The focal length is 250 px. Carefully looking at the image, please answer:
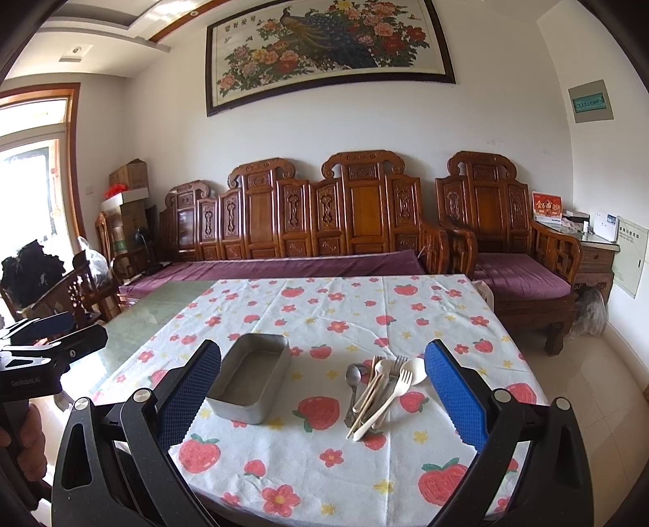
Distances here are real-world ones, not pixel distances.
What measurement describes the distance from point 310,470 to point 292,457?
0.120 ft

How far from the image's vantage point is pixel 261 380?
1.542 feet

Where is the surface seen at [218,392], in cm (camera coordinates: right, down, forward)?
(-20.6, 23.4, 42.3)

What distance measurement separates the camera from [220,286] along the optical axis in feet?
3.16

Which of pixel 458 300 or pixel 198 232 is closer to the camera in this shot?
pixel 458 300

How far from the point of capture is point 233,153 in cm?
159.5

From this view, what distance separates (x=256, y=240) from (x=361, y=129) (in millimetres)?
1021

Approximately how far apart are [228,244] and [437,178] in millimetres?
1496

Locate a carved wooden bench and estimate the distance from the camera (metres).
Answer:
(324,219), 1.541 metres

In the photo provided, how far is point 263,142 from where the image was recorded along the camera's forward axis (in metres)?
1.53

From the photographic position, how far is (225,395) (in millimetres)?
431

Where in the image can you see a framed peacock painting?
(328, 48)

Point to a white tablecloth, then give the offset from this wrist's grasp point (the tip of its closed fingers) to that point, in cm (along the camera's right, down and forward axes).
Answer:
(345, 307), offset (6.4, 6.3, 59.1)

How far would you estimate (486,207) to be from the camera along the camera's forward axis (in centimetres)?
128.7

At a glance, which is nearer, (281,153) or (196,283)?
(196,283)

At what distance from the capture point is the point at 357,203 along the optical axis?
1.48 m

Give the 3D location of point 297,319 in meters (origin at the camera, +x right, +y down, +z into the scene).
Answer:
(-0.072, 0.127, 0.688)

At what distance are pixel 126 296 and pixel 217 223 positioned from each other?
2.991ft

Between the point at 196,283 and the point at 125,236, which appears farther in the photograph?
the point at 125,236

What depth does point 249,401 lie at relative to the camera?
415 mm
